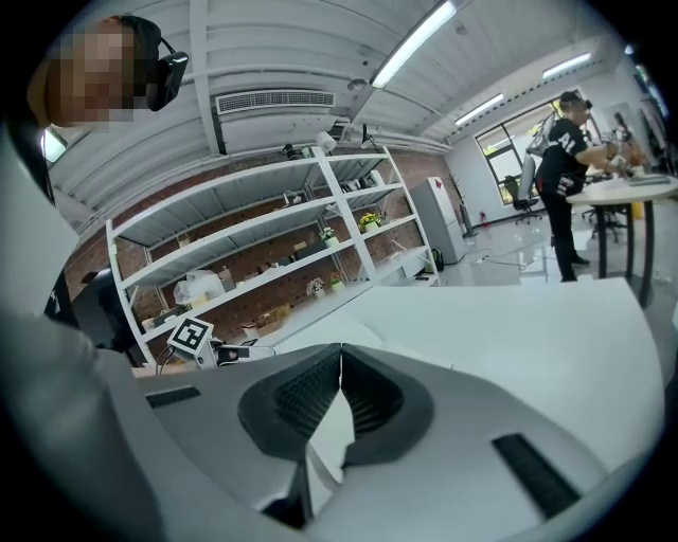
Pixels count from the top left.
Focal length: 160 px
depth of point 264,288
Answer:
Maybe 165.0 cm.
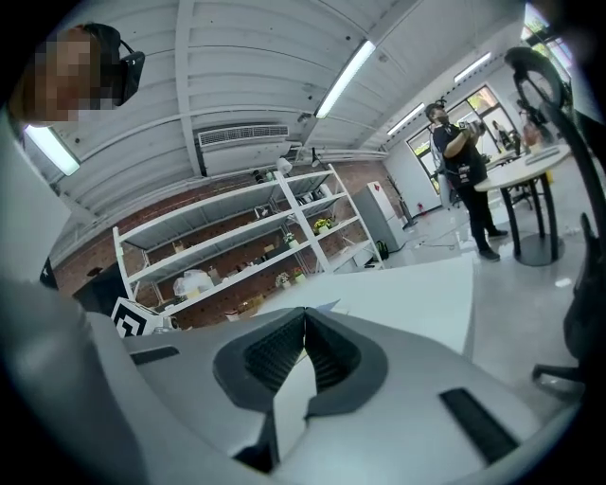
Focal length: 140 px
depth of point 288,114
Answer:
Maybe 180.6 cm.
